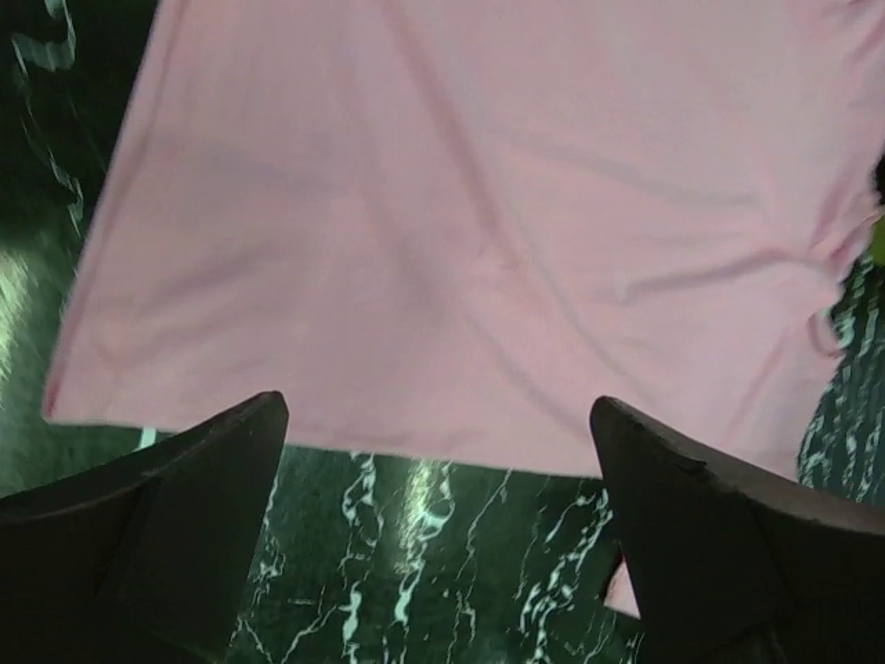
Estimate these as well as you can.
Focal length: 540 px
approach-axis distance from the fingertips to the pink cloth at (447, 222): 16.7 cm
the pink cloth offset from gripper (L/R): Right by 0.2 cm
